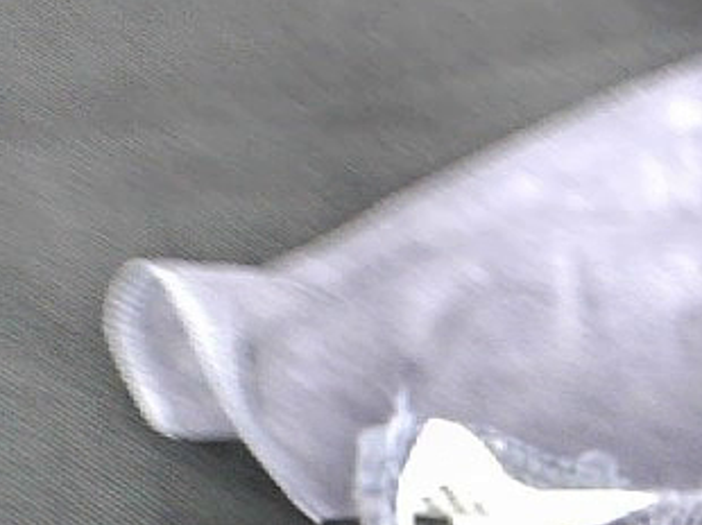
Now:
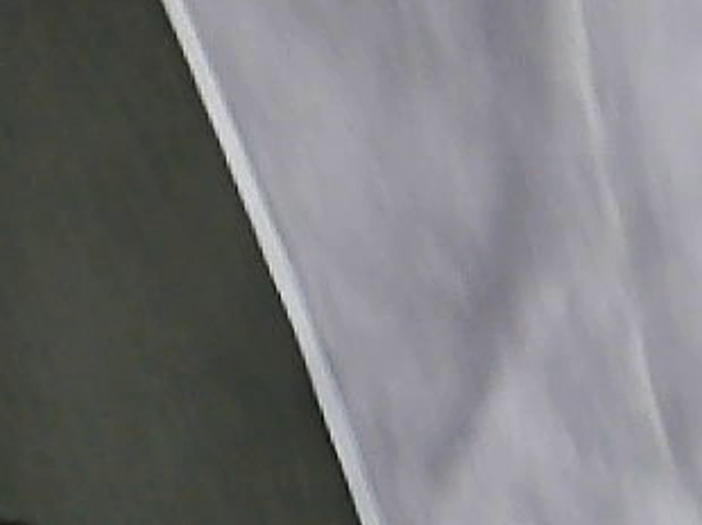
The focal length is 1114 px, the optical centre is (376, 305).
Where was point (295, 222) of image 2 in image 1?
out of view
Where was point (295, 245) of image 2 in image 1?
out of view
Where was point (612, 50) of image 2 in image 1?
out of view
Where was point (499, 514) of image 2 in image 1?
out of view
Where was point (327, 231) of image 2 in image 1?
out of view
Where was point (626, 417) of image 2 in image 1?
out of view
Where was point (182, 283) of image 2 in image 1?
out of view
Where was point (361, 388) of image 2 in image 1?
out of view
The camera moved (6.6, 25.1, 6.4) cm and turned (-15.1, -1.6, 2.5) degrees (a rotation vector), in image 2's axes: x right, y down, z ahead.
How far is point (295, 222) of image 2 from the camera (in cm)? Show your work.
Same point in image 1: out of view, so can't triangulate
Depth ≈ 31.3 cm
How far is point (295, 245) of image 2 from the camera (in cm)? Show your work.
Same point in image 1: out of view, so can't triangulate
Depth ≈ 31.3 cm
